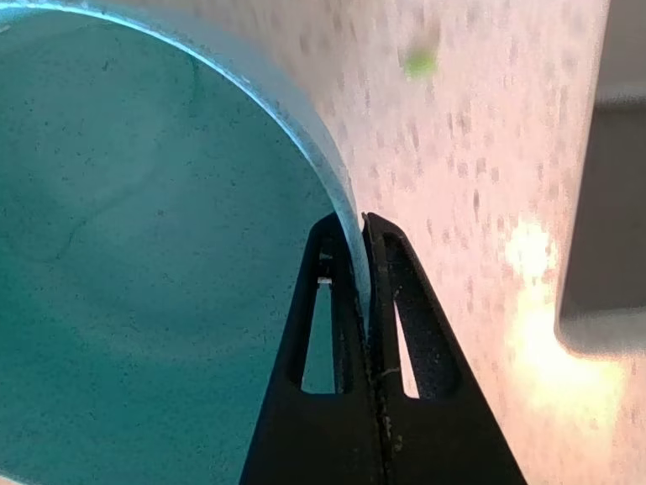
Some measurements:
Pixel 155,62 sits 13.8 centimeters from the camera.
Pixel 202,429 lies at roughly 14.9 centimeters from the camera.
When pixel 219,279 and pixel 76,44 are compared by camera distance, the farther is pixel 219,279.
The camera is separated from pixel 191,423 by 15.1 centimeters.
